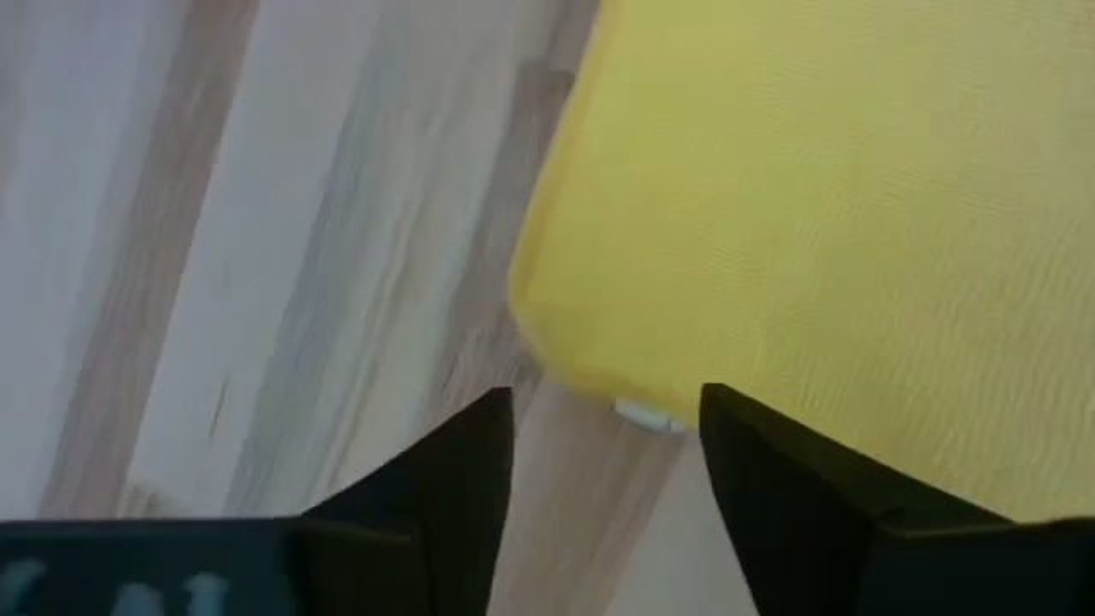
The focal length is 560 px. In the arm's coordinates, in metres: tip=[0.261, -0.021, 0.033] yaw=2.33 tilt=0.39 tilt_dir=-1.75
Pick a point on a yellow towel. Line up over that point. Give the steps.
Yellow towel: at (808, 236)
Where the gripper would land: (628, 377)
Offset right in the image ≈ 0.045 m
Offset up in the image ≈ 0.037 m
Image right, in the arm's axes = (cos(yaw), sin(yaw)) = (cos(2.33), sin(2.33)) = (-0.688, 0.725)
Image up, in the arm's axes = (-sin(yaw), cos(yaw)) = (-0.725, -0.688)
Move = offset right · image right + offset up · image up = 0.045 · (-0.688, 0.725) + 0.037 · (-0.725, -0.688) = (-0.058, 0.007) m
New position = tip + move = (0.261, -0.021) + (-0.058, 0.007) = (0.203, -0.014) m
Length of the move = √((-0.058)² + 0.007²) = 0.058 m
Lined up already (within 0.02 m)? 0.058 ≥ 0.02, so no
